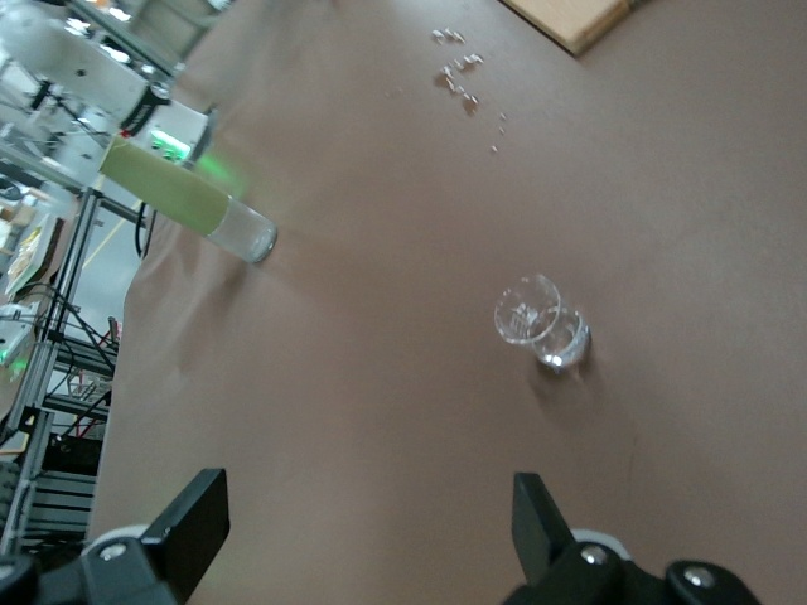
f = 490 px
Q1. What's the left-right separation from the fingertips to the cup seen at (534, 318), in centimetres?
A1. right 11.3

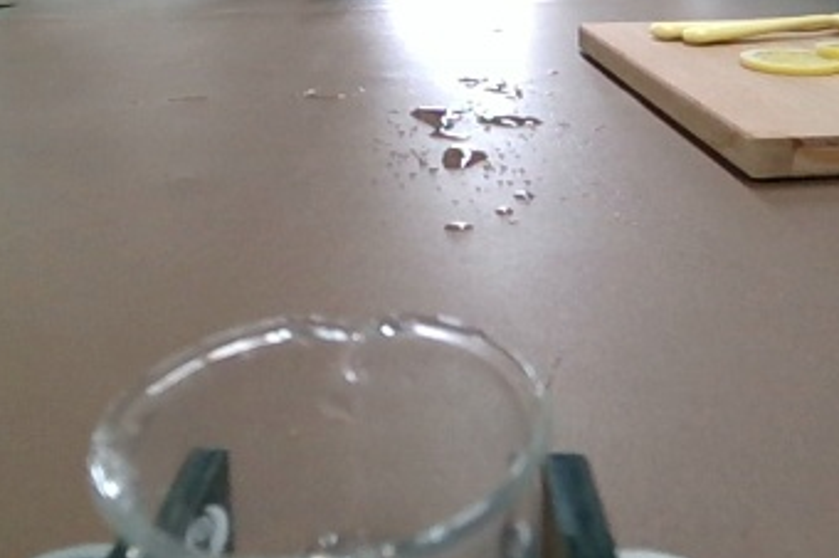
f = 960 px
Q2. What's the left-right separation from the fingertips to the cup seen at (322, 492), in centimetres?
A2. left 1.0

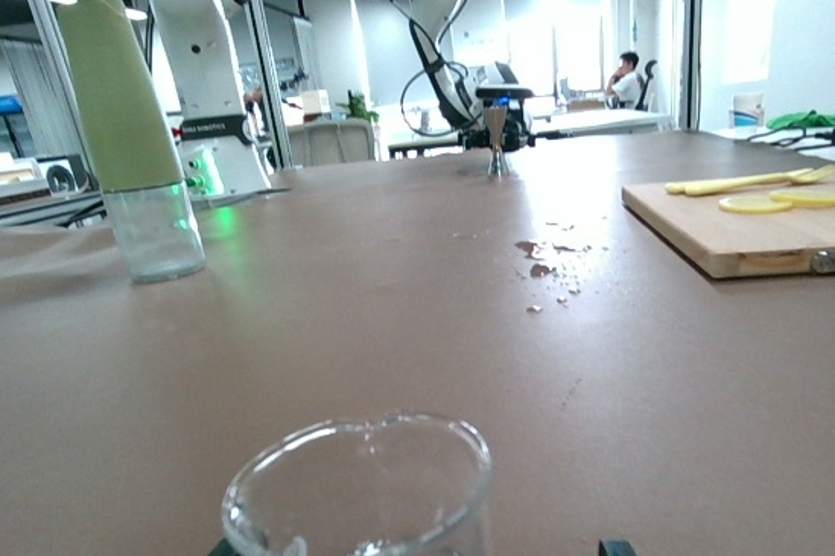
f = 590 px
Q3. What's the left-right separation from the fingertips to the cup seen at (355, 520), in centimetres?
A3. left 2.3

